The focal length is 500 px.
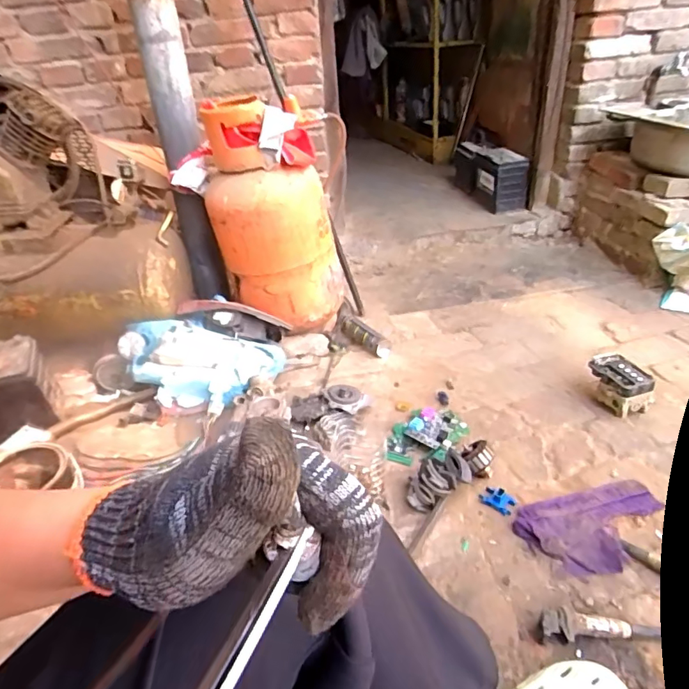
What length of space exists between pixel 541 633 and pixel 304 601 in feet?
2.225

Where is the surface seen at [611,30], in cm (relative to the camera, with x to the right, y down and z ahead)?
(78.0, -91.4, 147.0)

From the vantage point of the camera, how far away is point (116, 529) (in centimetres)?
20.3

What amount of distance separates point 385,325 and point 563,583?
0.873 m

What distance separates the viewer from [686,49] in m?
1.446

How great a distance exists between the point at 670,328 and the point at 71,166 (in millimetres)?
1620

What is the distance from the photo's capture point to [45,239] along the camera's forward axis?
1.204m

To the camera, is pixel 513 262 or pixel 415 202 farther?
pixel 415 202

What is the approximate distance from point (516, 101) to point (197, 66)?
110.0 cm

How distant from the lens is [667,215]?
4.521ft

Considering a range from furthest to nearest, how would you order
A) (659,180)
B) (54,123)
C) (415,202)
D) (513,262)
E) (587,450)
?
1. (415,202)
2. (513,262)
3. (659,180)
4. (54,123)
5. (587,450)

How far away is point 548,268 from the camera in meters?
1.661

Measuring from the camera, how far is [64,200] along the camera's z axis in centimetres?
131.3

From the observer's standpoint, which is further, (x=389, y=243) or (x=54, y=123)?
(x=389, y=243)

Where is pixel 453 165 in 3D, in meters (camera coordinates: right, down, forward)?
(0.542, -0.892, 2.509)

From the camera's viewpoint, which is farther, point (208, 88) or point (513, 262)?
point (513, 262)

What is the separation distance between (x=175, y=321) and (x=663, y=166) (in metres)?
1.393

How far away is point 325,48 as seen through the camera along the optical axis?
1501mm

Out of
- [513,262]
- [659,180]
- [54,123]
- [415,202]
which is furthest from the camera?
[415,202]

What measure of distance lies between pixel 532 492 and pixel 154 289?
37.61 inches

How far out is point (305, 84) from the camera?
5.023 ft

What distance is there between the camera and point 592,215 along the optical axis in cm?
173.7

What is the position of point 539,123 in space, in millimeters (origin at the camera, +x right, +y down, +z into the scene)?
(658, -746, 1699)
